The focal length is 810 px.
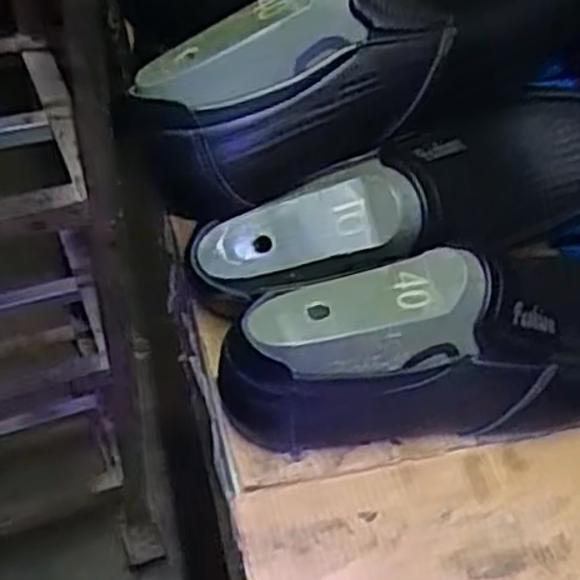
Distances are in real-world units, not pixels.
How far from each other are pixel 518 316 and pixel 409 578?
13.2 centimetres

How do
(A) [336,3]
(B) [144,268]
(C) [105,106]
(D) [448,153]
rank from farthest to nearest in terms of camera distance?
(B) [144,268] > (C) [105,106] > (D) [448,153] > (A) [336,3]

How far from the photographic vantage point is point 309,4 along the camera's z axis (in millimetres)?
382

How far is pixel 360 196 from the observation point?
0.399 meters

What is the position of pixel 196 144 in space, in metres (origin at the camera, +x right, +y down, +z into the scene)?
(-0.044, -0.069, 0.384)

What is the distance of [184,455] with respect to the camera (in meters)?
1.172

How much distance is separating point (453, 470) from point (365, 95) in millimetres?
192

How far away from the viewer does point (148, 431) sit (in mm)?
1206

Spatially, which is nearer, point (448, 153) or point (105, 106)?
point (448, 153)

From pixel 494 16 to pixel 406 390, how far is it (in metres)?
0.197

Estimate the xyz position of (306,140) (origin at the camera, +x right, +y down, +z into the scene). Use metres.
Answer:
(0.008, -0.075, 0.403)

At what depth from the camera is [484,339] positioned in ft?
1.259

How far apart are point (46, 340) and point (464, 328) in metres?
0.815

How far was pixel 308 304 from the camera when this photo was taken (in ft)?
1.243

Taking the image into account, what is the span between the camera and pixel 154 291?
1.396m

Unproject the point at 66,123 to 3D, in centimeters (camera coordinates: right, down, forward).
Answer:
(-20.3, -15.2, 73.6)

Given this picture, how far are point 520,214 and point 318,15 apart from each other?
0.480 ft

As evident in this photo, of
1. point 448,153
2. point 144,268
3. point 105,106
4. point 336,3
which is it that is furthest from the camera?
point 144,268

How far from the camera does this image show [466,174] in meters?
0.419

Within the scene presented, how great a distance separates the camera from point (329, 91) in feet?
1.294

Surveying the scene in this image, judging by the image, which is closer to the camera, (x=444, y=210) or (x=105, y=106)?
(x=444, y=210)

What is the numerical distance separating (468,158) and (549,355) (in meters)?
0.109

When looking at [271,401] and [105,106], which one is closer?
[271,401]
